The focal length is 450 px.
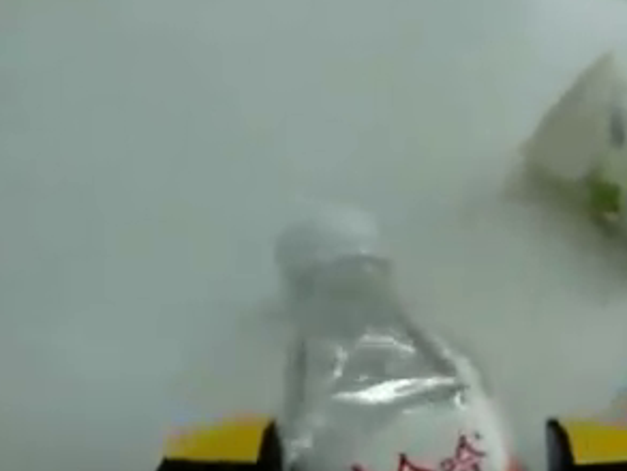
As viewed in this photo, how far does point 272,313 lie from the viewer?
15.9 cm

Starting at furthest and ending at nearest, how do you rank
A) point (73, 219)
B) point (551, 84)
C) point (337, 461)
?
point (551, 84)
point (73, 219)
point (337, 461)

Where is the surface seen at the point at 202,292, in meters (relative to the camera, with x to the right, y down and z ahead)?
(-0.041, 0.020, 0.164)

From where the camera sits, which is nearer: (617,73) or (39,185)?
(617,73)

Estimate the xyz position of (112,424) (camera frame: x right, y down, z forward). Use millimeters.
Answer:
(-72, 63, 136)

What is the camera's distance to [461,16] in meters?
0.275

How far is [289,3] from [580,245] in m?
0.236

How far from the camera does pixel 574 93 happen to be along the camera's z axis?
14.6 centimetres

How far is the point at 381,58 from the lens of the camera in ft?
0.794

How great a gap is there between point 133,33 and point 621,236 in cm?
30.8

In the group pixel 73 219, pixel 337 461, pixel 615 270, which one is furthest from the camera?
pixel 73 219

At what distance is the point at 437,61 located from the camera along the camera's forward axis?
243 mm

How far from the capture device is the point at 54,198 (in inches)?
7.49

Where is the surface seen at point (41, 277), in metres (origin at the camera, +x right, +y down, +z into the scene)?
(-0.117, 0.017, 0.167)

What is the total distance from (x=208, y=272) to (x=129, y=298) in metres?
0.033

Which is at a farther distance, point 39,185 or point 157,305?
point 39,185

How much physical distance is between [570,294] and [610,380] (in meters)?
0.039

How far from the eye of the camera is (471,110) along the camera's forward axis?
21.8 centimetres

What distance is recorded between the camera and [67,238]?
17.7cm

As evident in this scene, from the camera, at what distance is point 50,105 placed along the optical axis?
0.748 ft

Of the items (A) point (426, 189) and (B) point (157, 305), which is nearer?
(B) point (157, 305)

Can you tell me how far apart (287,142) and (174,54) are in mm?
107

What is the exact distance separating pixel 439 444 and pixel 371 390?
0.057 ft
